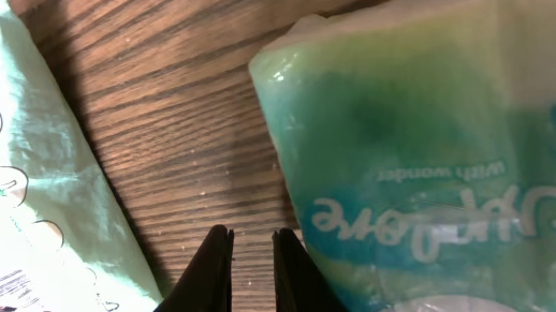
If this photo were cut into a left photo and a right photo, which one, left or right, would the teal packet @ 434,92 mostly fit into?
Right.
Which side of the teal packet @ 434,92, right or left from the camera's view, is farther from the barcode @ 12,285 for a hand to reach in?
Right.
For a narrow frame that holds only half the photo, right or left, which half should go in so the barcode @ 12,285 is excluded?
Right.
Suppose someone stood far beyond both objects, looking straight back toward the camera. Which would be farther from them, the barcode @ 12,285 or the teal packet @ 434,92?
The teal packet.
